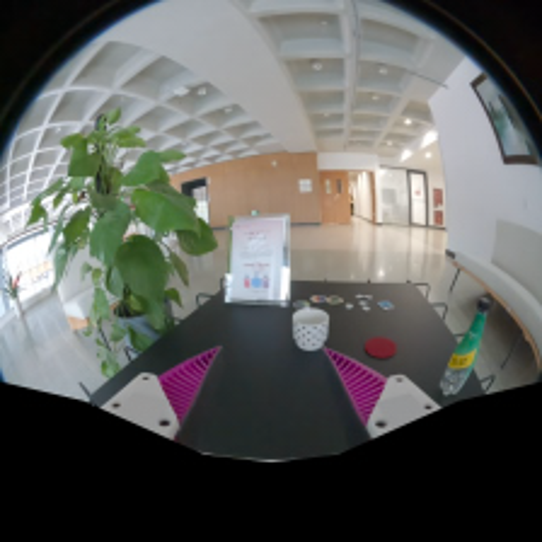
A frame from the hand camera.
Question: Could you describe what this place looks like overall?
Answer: It is a bright indoor lobby with a pale coffered ceiling, a shiny floor and a wood-panelled wall at the back. In front is a black table holding a few small items, with a large leafy plant to the left and a bench along the right-hand wall.

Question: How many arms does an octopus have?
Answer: Eight

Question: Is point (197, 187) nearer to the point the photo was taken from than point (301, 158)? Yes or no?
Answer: No.

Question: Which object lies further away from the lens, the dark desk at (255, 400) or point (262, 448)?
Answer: The dark desk at (255, 400).

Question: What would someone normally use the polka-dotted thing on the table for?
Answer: Holding a drink

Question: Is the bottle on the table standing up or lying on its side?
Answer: Standing upright

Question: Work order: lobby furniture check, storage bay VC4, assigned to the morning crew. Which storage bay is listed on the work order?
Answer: VC4

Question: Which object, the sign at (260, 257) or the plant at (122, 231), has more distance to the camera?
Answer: The sign.

